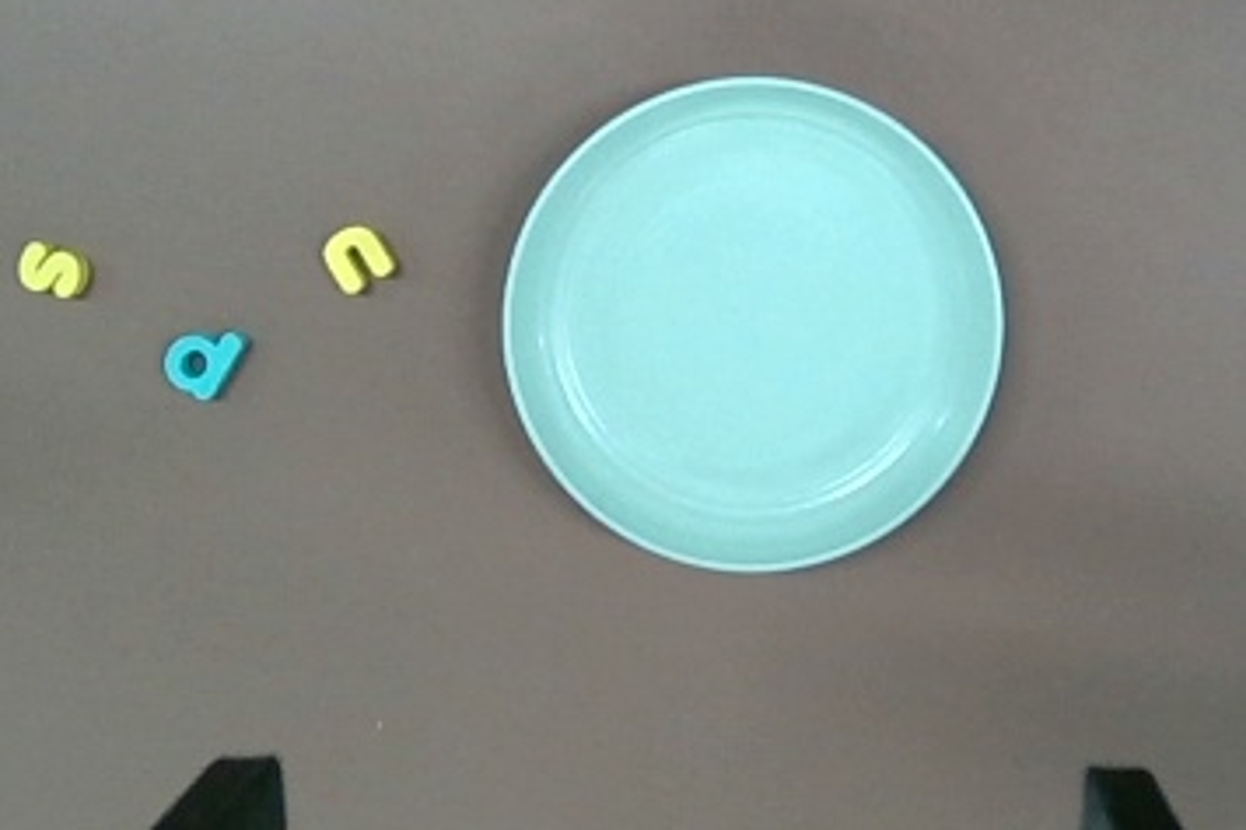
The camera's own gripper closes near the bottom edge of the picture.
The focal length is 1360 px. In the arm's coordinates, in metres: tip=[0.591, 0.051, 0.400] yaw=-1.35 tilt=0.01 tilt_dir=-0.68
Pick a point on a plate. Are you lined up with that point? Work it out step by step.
Plate: at (750, 288)
Where the gripper would land: (740, 344)
Error right in the picture ~ 0.004 m
Error up in the picture ~ 0.023 m
Picture right, in the arm's axes = (cos(yaw), sin(yaw)) = (cos(-1.35), sin(-1.35)) = (0.219, -0.976)
Picture up, in the arm's axes = (-sin(yaw), cos(yaw)) = (0.976, 0.219)
Move = error right * picture right + error up * picture up = 0.004 * (0.219, -0.976) + 0.023 * (0.976, 0.219) = (0.023, 0.001) m
Target = tip + move = (0.591, 0.051) + (0.023, 0.001) = (0.614, 0.052) m
Length of the move = sqrt(0.023**2 + 0.001**2) = 0.023 m
Lined up (within 0.02 m)? 0.023 >= 0.02, so no
